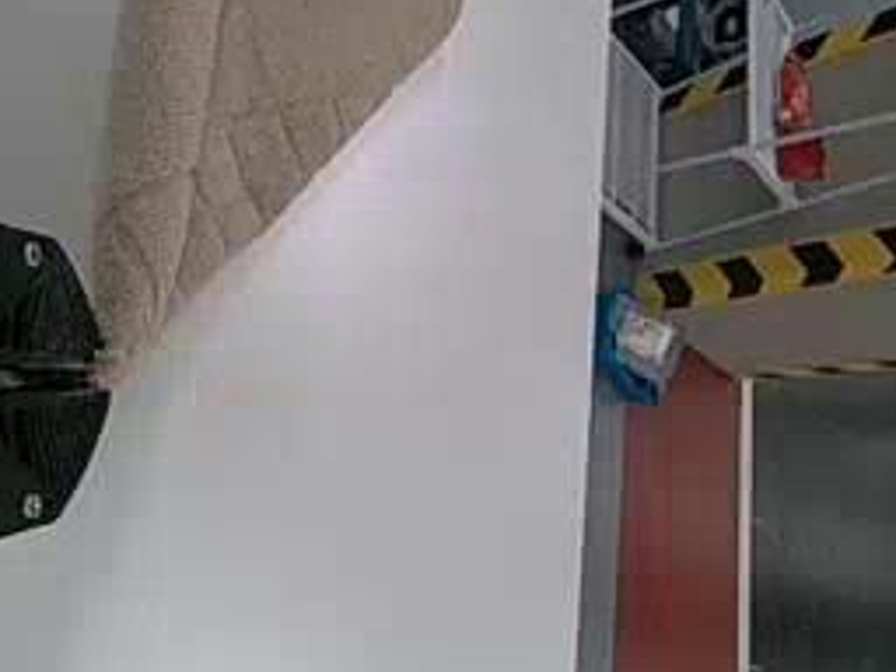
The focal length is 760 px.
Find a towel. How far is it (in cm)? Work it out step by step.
Position in the image: (257, 117)
Edges: (122, 8), (306, 180)
Size in pixels = sqrt((306 - 122)**2 + (180 - 8)**2) = 252 px
True size ~ 9.8 cm
Distance from the camera = focal length * true size / size in pixels = 760 * 9.8 / 252 = 29.6 cm
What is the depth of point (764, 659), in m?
2.696
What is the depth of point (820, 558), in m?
3.237
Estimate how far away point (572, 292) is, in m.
0.488
